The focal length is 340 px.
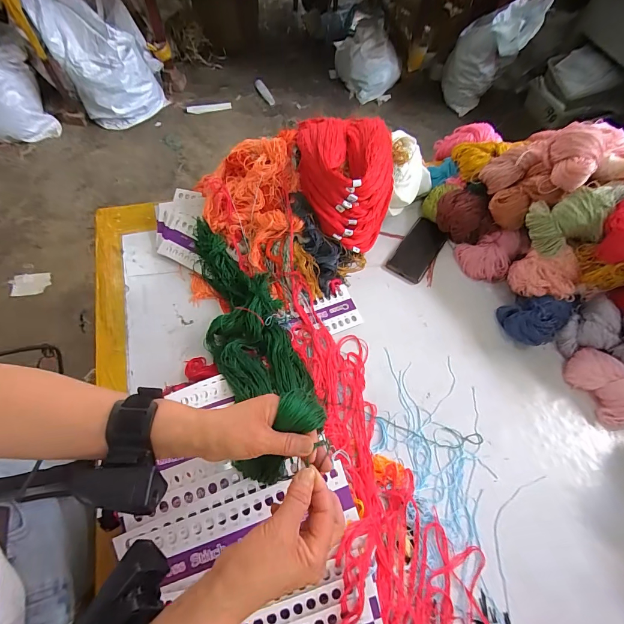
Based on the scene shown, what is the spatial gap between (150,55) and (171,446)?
2224mm

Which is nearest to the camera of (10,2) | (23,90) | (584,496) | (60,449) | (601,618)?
(60,449)

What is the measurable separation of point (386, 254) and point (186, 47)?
2.209 meters

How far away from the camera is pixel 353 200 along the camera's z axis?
0.600 metres

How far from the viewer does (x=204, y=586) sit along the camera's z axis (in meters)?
0.246

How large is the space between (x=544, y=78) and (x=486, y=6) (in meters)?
0.614

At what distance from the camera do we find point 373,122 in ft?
2.248

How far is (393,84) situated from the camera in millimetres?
2150

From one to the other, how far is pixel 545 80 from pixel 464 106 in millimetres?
526

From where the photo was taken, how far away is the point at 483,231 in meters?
0.700

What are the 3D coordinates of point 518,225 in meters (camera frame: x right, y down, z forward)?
(0.405, -0.169, 0.659)

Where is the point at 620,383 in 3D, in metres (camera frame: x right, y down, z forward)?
(0.503, 0.116, 0.549)

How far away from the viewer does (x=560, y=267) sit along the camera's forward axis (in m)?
0.587

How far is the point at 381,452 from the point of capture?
51.3 centimetres

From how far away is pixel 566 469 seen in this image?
524 mm

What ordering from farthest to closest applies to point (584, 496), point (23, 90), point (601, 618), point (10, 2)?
point (23, 90) > point (10, 2) > point (584, 496) > point (601, 618)

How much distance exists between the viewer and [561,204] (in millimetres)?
569

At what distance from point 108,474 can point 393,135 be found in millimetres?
784

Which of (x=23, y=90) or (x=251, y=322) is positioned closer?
(x=251, y=322)

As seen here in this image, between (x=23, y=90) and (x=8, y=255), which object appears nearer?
(x=8, y=255)

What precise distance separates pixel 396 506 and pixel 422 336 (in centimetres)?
28.3

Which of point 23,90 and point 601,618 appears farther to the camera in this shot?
point 23,90

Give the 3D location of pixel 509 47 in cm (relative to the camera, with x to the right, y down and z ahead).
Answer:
(105.2, -140.6, 178.9)
